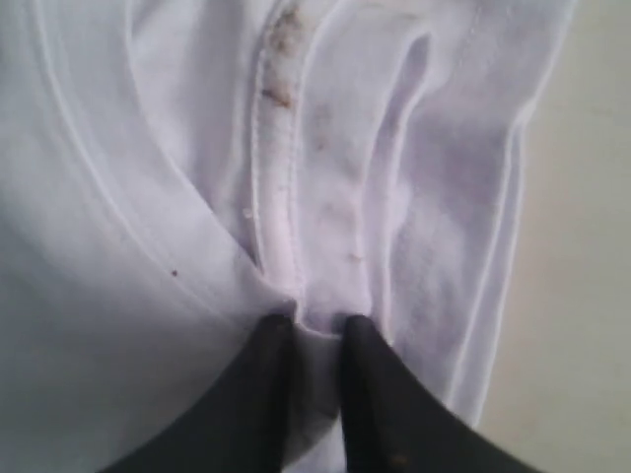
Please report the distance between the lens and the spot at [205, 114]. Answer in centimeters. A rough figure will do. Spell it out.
Ten centimetres.
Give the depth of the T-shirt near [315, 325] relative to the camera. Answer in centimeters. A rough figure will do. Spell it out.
Eleven centimetres.
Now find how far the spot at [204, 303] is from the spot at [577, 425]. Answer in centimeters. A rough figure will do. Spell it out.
Ten centimetres.
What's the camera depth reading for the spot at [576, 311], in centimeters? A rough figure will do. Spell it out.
Twelve centimetres.
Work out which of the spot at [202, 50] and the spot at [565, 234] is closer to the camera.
The spot at [202, 50].
